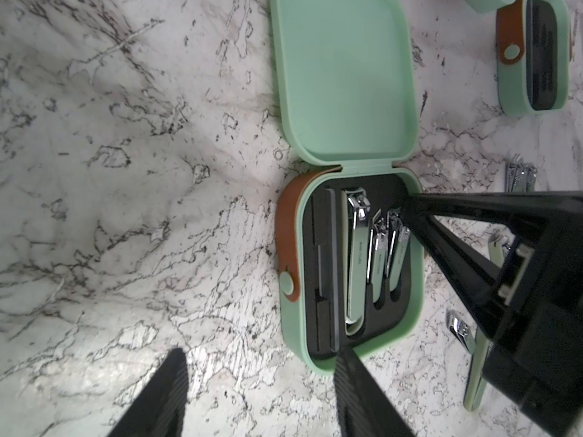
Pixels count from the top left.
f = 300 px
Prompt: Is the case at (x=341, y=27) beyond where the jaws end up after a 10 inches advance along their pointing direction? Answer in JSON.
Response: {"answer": false}

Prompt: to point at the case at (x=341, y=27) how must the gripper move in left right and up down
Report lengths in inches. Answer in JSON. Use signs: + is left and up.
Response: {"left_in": -2.1, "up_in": 3.5}

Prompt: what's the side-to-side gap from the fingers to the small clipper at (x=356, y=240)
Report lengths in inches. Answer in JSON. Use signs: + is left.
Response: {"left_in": -2.4}

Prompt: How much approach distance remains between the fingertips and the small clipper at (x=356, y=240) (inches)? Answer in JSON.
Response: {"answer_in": 3.3}

